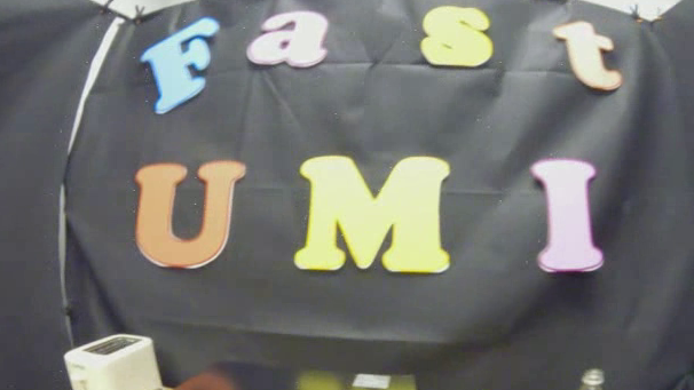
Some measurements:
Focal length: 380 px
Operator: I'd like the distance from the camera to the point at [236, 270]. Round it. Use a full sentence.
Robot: The point at [236, 270] appears at a camera distance of 0.83 m.
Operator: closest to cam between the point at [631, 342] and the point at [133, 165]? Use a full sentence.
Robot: In the comparison between the point at [631, 342] and the point at [133, 165], the closer to the camera is the point at [631, 342].
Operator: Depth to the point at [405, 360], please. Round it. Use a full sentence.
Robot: The point at [405, 360] lies at roughly 0.74 m from the camera.
